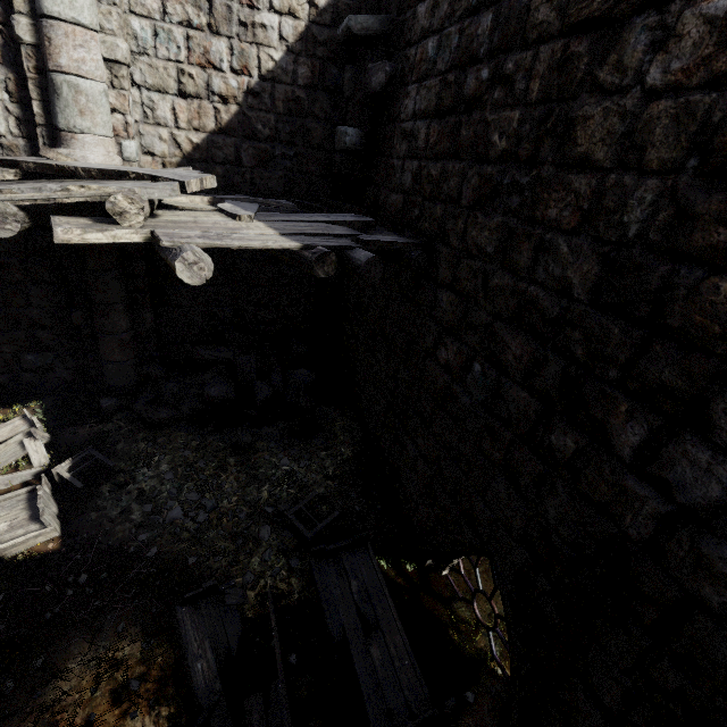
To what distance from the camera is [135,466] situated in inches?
251

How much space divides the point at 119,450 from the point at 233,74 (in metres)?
7.04

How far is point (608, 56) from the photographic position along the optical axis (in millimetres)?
2711

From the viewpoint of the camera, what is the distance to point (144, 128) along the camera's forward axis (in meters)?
6.31

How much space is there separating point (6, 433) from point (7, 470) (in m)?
0.67

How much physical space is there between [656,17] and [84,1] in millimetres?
6956

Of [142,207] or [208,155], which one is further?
[208,155]

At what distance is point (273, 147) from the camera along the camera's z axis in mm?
7070

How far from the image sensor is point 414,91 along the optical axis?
206 inches

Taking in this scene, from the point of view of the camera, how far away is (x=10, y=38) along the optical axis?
533 cm

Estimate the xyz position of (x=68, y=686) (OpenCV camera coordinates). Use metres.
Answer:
(-3.28, 3.59, 4.04)

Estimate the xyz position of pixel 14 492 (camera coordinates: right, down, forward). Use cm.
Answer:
(-527, 195, 549)

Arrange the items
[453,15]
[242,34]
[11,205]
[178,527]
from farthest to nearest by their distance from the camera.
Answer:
[242,34], [178,527], [453,15], [11,205]

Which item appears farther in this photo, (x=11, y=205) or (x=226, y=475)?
(x=226, y=475)

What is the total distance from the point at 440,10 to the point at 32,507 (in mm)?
8906

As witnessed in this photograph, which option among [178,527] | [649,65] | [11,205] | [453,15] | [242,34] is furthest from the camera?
[242,34]

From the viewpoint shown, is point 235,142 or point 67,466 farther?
point 235,142

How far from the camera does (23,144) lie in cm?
589

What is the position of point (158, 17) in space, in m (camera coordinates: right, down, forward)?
(-3.24, -5.46, 5.74)

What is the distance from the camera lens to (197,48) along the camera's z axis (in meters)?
6.05

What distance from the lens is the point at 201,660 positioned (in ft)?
13.7

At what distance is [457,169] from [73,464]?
23.6 ft

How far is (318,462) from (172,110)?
22.2 ft
